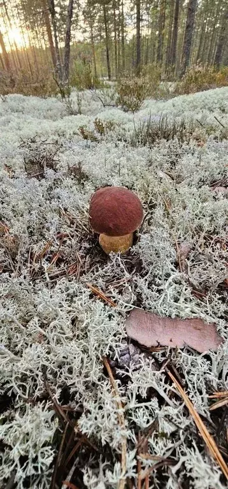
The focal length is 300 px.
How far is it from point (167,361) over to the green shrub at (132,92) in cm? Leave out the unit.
285.0

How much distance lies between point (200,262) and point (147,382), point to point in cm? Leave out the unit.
39.7

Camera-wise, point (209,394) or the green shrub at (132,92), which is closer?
point (209,394)

